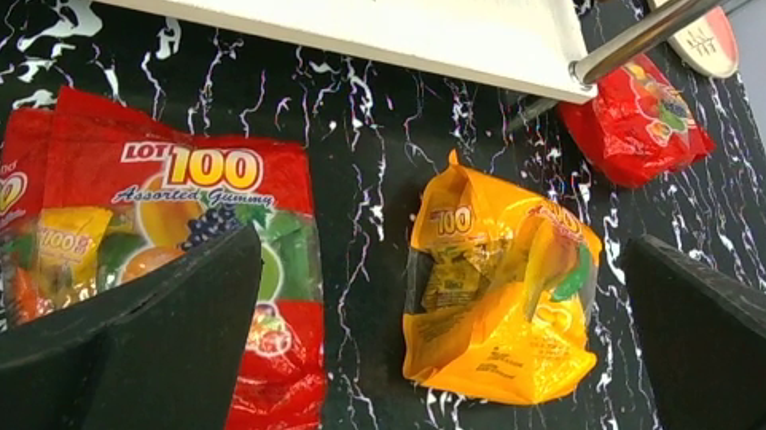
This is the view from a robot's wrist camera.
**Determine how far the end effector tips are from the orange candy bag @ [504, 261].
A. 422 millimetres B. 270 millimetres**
B

